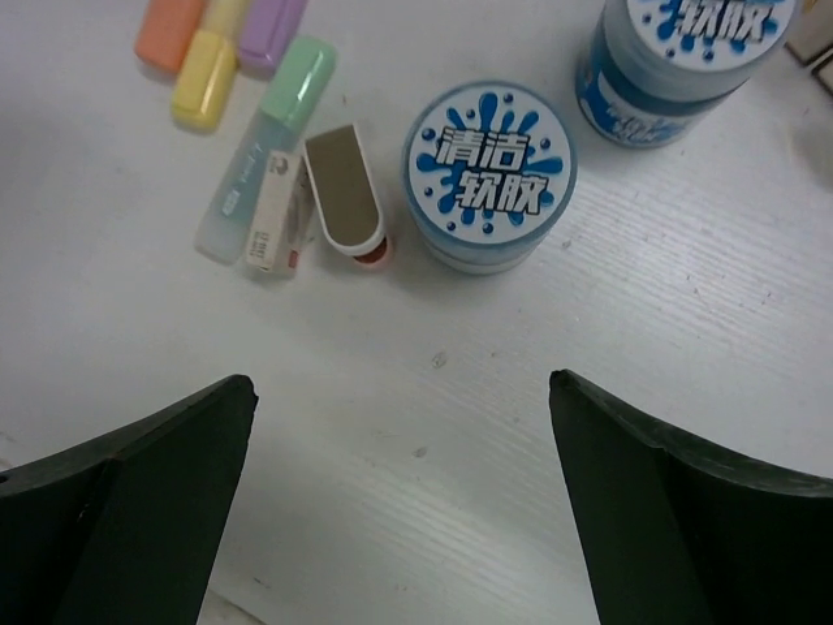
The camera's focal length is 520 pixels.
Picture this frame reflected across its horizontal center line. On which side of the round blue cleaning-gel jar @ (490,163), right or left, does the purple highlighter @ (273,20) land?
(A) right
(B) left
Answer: B
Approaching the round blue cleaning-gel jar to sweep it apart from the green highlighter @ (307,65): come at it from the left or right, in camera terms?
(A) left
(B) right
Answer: A
